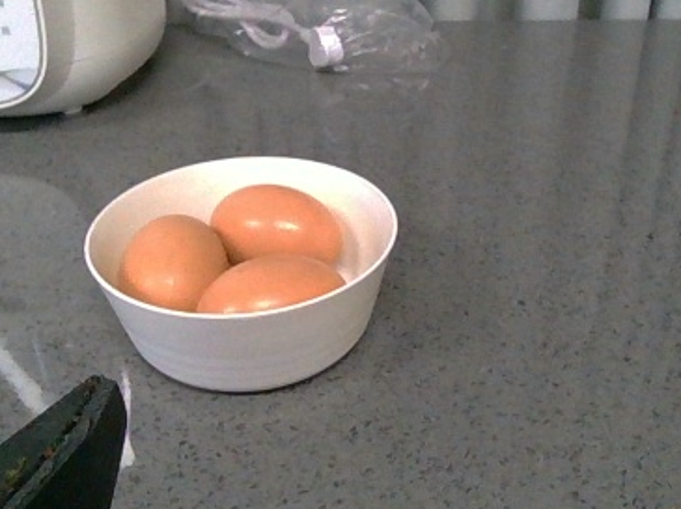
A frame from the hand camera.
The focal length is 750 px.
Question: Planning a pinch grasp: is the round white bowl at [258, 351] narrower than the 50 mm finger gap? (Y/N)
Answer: N

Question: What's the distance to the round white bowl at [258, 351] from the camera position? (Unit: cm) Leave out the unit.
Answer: 24.7

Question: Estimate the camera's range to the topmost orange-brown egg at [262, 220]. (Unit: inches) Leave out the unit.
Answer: 11.9

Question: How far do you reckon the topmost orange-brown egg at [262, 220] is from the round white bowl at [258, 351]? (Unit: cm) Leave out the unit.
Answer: 7.0

